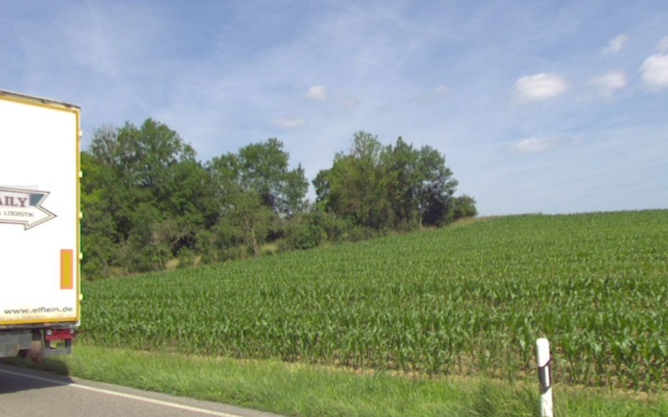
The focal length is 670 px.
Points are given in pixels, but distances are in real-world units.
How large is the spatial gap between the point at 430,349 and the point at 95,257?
5.63 m

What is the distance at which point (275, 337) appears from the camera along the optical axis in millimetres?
14573

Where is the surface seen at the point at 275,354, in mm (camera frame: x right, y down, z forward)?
(-1183, 2910, 13495)

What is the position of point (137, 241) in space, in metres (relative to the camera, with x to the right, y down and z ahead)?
(-2.56, 0.42, 8.78)

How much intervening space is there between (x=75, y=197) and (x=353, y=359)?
5896 mm

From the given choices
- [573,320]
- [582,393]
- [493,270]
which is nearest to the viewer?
[582,393]

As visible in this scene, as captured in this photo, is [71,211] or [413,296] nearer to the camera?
[71,211]

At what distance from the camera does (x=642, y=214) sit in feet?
240

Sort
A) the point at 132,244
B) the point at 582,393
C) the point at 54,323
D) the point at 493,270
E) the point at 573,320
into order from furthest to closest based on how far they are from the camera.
the point at 493,270 → the point at 573,320 → the point at 582,393 → the point at 132,244 → the point at 54,323

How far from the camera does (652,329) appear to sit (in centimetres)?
1108

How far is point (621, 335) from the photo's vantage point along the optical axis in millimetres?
11610

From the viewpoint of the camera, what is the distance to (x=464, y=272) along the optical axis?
29.1 metres

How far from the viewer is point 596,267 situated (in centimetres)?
2369

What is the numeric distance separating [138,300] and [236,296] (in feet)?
62.8

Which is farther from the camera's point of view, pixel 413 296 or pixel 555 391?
pixel 413 296

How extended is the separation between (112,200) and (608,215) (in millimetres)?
75629

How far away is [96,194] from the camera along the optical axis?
27.5ft

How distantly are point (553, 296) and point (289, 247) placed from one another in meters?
63.7

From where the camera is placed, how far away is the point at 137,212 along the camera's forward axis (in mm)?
8880

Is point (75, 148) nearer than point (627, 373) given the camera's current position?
Yes

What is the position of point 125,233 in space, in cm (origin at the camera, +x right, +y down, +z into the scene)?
(-263, 32, 851)

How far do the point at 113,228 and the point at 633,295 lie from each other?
1326 centimetres

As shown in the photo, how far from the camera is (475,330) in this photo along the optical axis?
13551 millimetres
